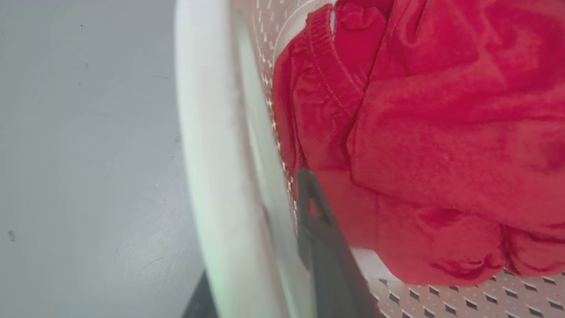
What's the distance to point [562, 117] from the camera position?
around 178 millimetres
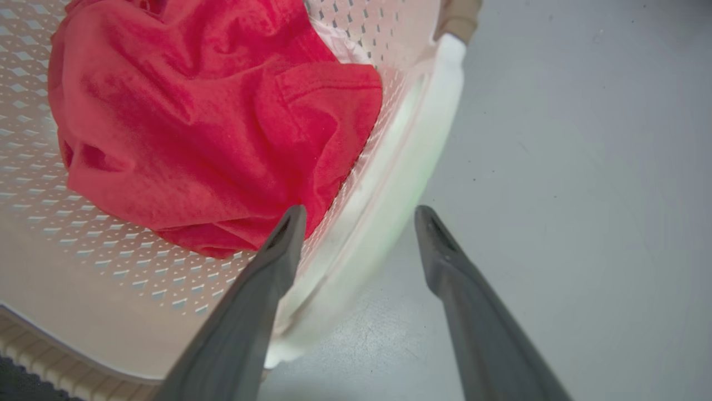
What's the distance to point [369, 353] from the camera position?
around 248 millimetres
